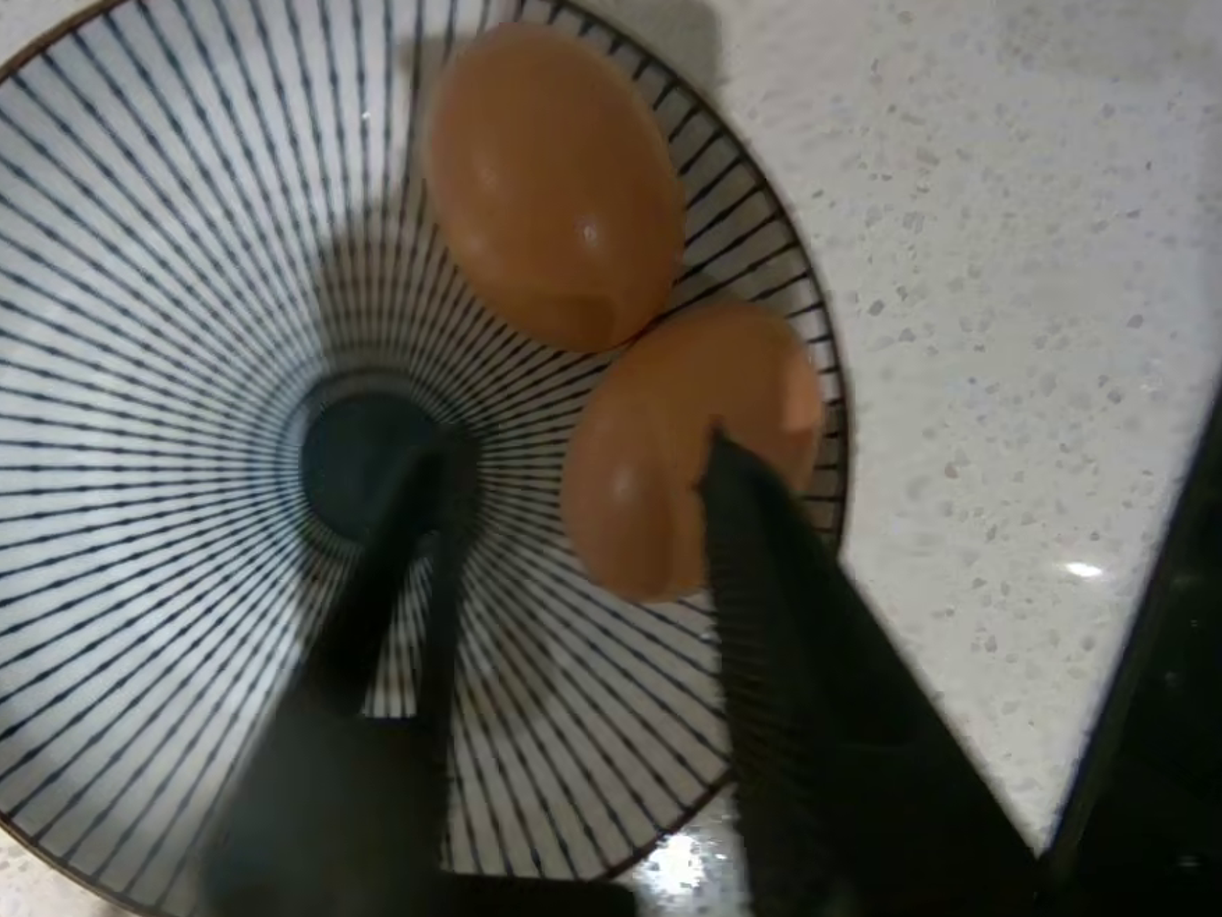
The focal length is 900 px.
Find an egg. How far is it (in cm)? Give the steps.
Location: (619, 496)
Opposite edges: (577, 554), (798, 339)
Apparent size = √((798 - 577)² + (554 - 339)²) = 308 px
Physical size ≈ 5.0 cm
Distance = focal length · physical size / apparent size = 900 · 5.0 / 308 = 14.6 cm
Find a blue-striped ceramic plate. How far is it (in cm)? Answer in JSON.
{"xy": [155, 273], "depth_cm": 17.3}
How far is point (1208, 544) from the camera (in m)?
0.203
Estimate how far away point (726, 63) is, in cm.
19.4
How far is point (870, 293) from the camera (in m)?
0.199
